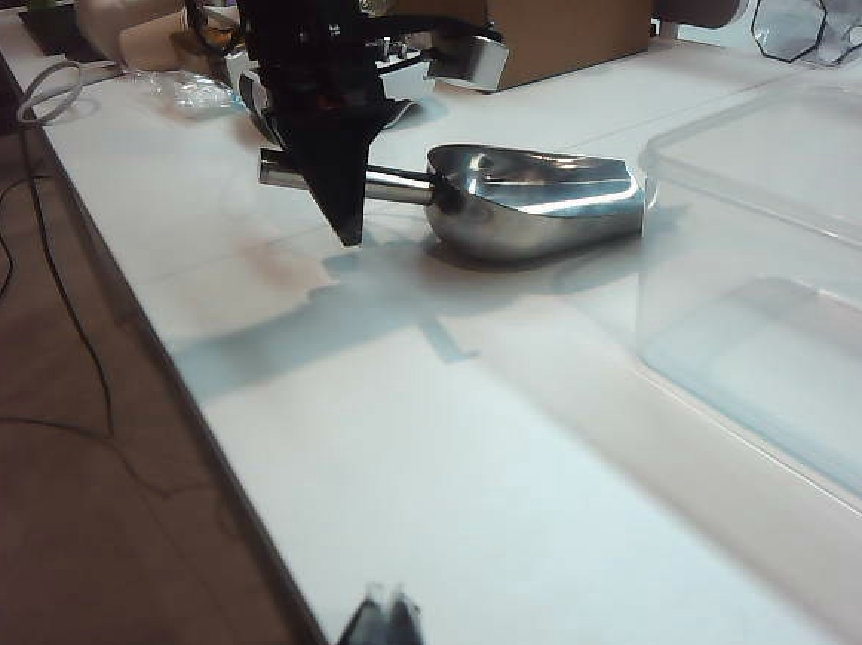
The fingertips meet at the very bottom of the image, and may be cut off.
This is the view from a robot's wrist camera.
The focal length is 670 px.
Weighing the box at (776, 275) against the scoop, the one closer to the hand is the box.
